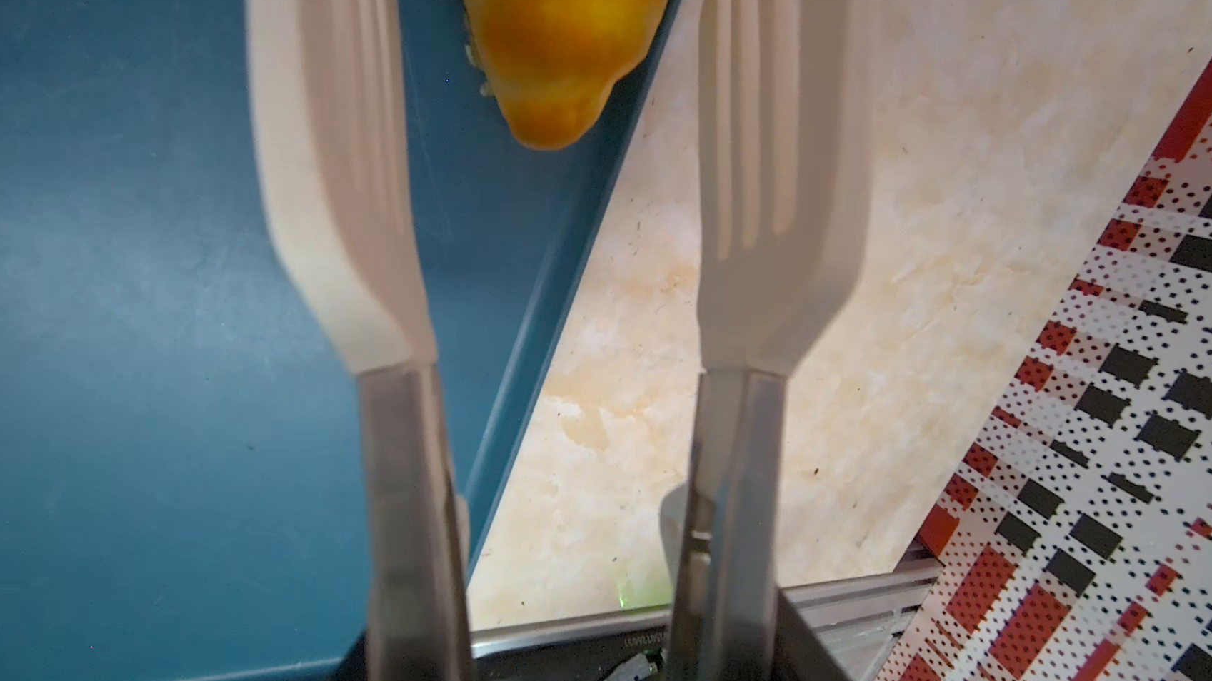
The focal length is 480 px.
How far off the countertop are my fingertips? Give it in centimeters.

about 8.8 centimeters

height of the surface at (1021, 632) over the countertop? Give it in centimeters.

about 5.8 centimeters

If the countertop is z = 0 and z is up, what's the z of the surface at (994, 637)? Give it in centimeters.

about 4.8 centimeters

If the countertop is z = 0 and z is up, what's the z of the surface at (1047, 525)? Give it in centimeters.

about 3.7 centimeters

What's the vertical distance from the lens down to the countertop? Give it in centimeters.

about 14.9 centimeters

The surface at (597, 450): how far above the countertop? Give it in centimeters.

about 0.0 centimeters

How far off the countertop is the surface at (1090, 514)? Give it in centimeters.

about 5.2 centimeters

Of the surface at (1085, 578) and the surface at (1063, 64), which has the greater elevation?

the surface at (1085, 578)

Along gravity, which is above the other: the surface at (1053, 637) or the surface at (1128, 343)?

the surface at (1053, 637)

